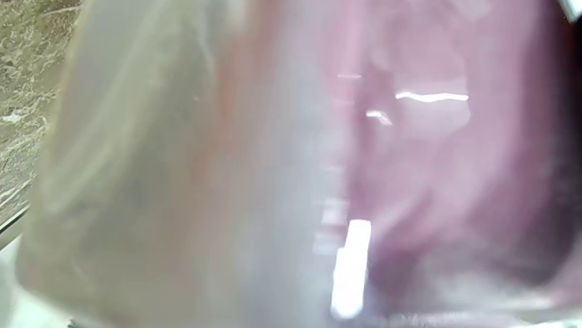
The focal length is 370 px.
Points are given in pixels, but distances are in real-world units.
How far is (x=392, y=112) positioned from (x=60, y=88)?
296mm

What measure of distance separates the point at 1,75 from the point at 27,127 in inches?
3.30

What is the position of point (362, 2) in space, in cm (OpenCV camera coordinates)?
(2.3, -5.2, 12.3)

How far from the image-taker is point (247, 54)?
0.113 m

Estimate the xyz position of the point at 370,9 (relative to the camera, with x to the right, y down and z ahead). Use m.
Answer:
(0.026, -0.050, 0.123)

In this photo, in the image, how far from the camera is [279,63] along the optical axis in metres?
0.112

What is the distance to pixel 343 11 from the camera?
0.120 m

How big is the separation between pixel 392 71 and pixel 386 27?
0.051 ft

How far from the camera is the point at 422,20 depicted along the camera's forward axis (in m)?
0.123

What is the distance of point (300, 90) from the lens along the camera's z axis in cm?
11.1

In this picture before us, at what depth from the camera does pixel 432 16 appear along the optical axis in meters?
0.122

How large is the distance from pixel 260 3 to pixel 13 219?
48.0 centimetres

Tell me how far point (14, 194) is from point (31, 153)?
3.06 inches

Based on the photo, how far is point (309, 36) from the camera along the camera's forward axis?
0.116m

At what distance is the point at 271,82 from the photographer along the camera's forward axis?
0.111 metres

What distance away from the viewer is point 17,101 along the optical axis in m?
0.282

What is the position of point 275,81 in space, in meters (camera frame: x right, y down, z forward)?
(-0.004, -0.024, 0.111)
